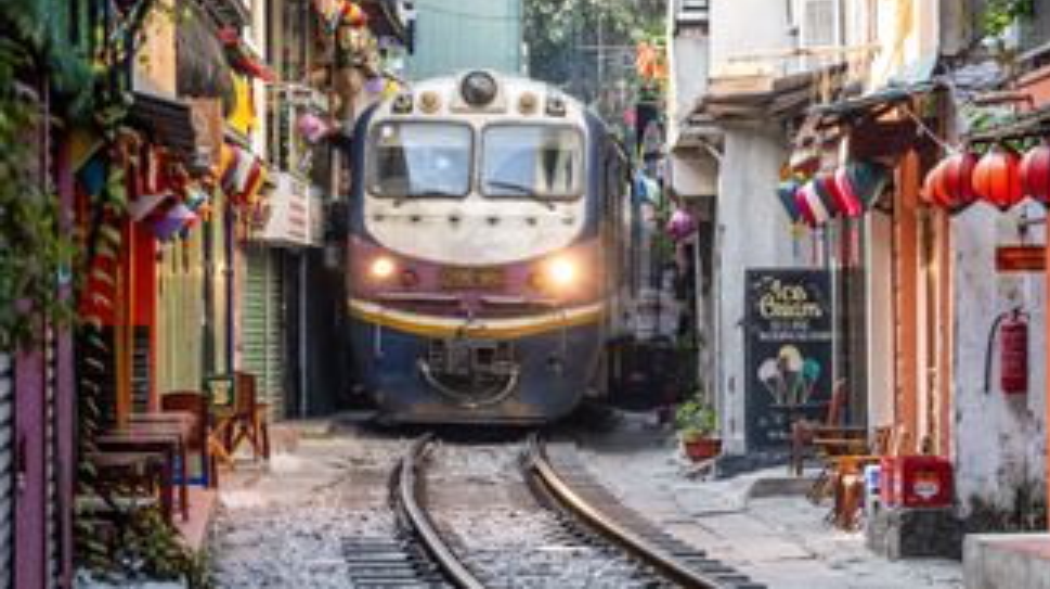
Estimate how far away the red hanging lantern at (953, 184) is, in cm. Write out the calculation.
Endpoints: (955, 153), (955, 210)
Real span ≈ 34.4 cm
Span in the image = 210 - 153 = 57 px
Focal length ≈ 3040 px
Depth = focal length · real span / span in the image = 3040 · 34.4 / 57 = 1834.7 cm
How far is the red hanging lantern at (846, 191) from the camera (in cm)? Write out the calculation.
Endpoints: (835, 168), (857, 217)
Real span ≈ 40.4 cm
Span in the image = √((857 - 835)² + (217 - 168)²) = 54 px
Depth = focal length · real span / span in the image = 3040 · 40.4 / 54 = 2274.4 cm
